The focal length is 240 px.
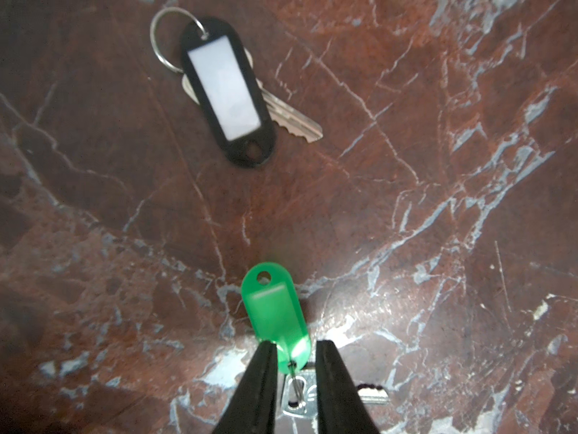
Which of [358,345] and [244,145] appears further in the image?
[358,345]

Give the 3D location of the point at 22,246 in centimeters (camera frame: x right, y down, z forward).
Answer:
(-10.0, 1.0, 9.5)

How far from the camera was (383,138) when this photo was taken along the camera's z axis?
0.327ft

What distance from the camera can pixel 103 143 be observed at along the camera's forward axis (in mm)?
92

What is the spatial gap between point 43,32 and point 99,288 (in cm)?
8.7

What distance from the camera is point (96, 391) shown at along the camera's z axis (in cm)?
10.6

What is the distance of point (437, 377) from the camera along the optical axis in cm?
12.0

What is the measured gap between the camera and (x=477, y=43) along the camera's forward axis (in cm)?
9.7

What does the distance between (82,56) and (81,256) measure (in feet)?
0.224

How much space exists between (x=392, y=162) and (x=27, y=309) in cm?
15.6

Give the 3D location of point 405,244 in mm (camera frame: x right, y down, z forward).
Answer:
(52, 12, 108)

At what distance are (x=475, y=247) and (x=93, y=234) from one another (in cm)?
16.4

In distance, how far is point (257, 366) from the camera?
3.10 inches

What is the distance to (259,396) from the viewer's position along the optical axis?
0.067 meters

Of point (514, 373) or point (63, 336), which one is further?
point (514, 373)

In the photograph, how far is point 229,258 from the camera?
0.102m
